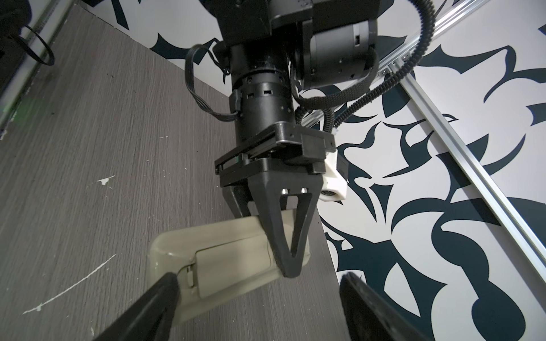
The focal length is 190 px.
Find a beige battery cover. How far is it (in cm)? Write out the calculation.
Location: (219, 256)
Endpoints: (193, 227), (226, 301)
Size in the image = sqrt((226 - 193)**2 + (301 - 227)**2) = 81 px
Actual size ~ 4.8 cm
Depth = focal length * actual size / size in the image = 190 * 4.8 / 81 = 11.3 cm
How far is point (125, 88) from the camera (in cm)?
35.5
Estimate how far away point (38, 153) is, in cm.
23.5
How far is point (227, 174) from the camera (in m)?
0.169
